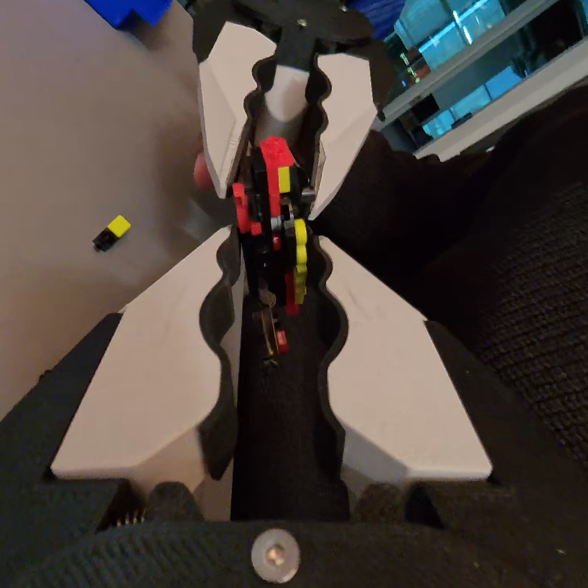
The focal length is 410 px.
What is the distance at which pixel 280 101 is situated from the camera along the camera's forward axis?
206 mm

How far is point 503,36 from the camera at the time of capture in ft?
11.365

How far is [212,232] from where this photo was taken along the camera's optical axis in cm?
30.7

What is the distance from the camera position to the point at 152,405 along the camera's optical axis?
74 millimetres

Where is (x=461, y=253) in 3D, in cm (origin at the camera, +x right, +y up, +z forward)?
(11.1, 2.9, 27.6)

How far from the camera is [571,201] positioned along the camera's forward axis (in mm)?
242

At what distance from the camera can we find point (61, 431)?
6.9 cm

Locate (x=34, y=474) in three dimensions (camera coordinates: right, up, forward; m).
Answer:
(-0.040, -0.027, 0.063)

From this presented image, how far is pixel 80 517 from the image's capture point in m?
0.058

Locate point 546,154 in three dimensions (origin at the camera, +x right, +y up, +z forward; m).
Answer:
(0.172, 0.097, 0.282)

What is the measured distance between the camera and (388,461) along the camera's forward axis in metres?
0.067

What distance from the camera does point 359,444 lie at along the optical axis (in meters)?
0.070
